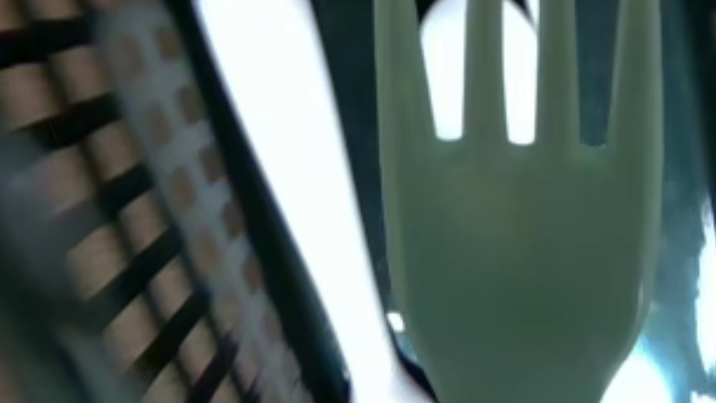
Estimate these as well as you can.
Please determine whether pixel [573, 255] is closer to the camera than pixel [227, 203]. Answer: yes
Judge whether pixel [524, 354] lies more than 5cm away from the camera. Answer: yes
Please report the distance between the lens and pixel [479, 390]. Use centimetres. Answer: 8.8cm
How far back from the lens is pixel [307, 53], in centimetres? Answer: 15.3cm
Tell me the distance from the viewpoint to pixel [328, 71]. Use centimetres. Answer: 16.1cm
